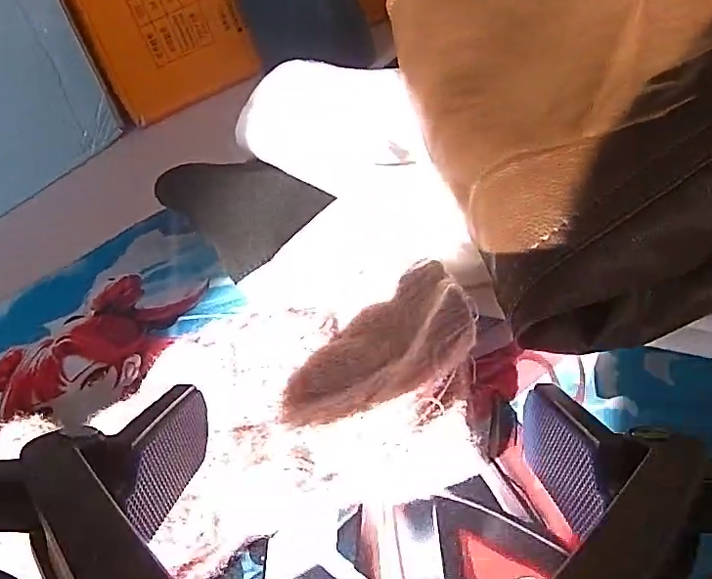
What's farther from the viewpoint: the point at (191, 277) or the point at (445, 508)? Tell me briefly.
It would be the point at (191, 277).
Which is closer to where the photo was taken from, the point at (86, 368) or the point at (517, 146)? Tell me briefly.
Going with the point at (517, 146).
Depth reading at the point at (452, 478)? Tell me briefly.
Roughly 0.182 meters from the viewpoint.
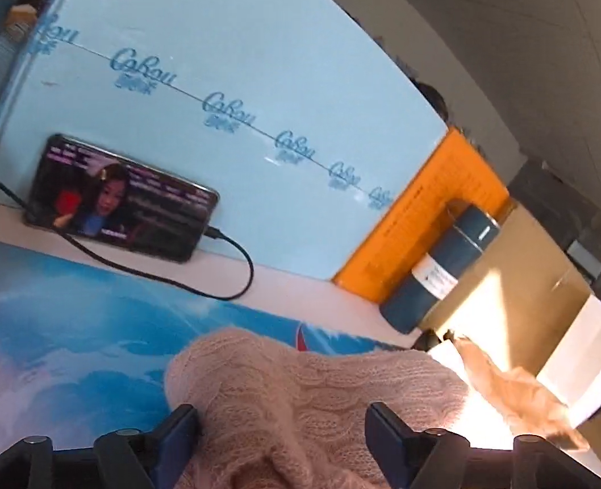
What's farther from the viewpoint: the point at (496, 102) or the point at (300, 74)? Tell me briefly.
It would be the point at (496, 102).
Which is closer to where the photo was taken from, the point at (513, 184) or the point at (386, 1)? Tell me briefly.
Going with the point at (386, 1).
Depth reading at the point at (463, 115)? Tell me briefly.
Roughly 4.788 meters from the viewpoint.
